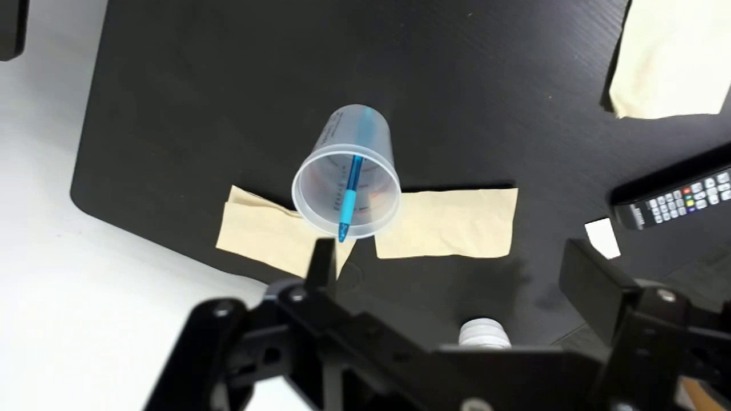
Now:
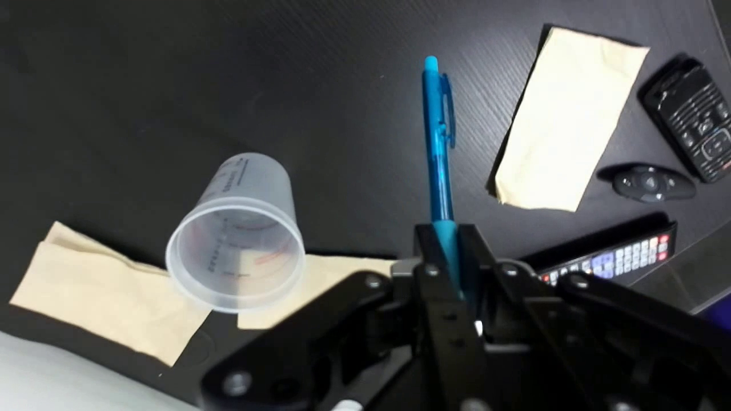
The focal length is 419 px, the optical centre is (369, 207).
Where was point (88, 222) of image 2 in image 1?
[254, 183]
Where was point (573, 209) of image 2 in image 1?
[716, 111]
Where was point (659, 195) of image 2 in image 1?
out of view
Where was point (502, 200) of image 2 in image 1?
[621, 114]
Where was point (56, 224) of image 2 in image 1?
[233, 187]
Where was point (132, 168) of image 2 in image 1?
[276, 137]
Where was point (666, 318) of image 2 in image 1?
on the gripper
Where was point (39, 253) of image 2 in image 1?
[226, 210]
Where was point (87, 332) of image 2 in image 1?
[268, 266]
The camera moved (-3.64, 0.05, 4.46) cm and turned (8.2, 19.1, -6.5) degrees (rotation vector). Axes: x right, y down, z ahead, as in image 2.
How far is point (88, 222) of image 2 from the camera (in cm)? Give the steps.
Match in image 1: (254, 183)
Lens distortion: small
Corrected for the turn = (254, 183) rotated by (-8.2, -19.1, 6.5) degrees = (82, 221)
Shift in x = 82 - 88 = -6 px, too small to triangulate
Depth by eye: about 38.5 cm
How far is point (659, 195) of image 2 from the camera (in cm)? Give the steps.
Match in image 1: out of view, so can't triangulate
Depth by eye: about 45.0 cm
